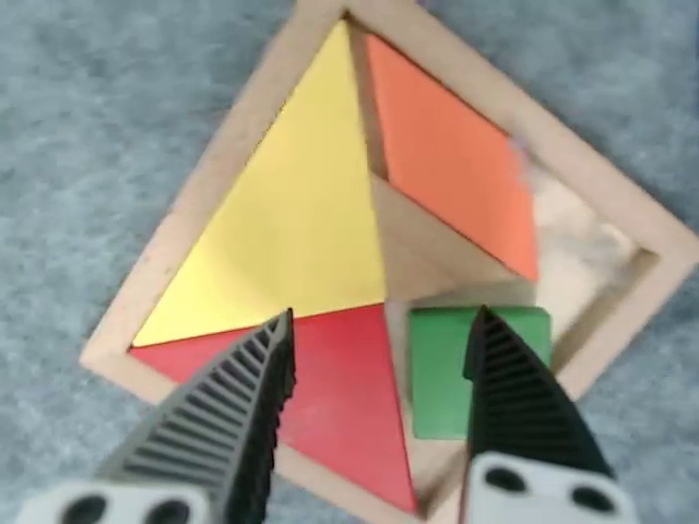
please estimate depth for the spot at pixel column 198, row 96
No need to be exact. 5 inches
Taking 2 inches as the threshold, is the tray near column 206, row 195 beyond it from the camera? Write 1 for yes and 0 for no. 1
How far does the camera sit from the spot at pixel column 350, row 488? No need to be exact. 6 inches
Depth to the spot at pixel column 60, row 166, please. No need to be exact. 5 inches
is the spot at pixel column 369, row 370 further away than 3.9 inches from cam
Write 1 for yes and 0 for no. 1
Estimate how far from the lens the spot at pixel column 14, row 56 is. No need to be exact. 5 inches
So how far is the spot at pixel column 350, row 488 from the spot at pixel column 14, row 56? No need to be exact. 6 inches
